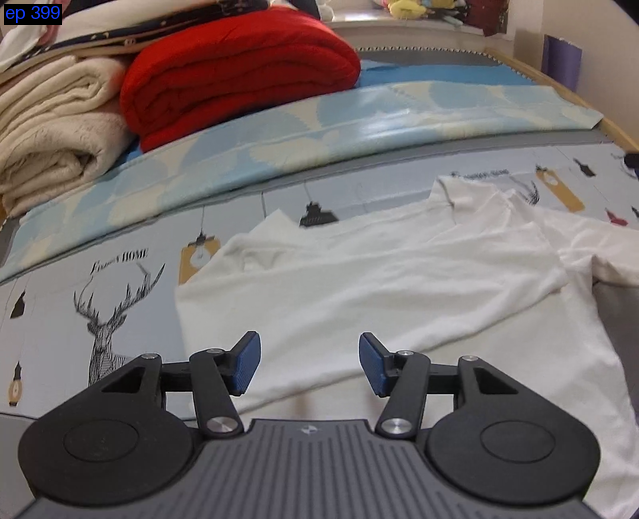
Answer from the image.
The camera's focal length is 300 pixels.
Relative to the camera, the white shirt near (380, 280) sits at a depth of 0.326 meters.
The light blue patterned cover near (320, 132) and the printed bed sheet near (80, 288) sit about 0.510 meters from each other.
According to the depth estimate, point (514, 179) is 0.407 meters from the camera.
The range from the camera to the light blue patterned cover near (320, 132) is 0.528 meters.
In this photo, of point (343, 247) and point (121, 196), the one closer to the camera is point (343, 247).
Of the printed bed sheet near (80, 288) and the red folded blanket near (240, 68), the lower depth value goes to the printed bed sheet.
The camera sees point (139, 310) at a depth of 0.338 meters.
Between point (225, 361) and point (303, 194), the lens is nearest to point (225, 361).
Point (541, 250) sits 0.296 meters from the camera.
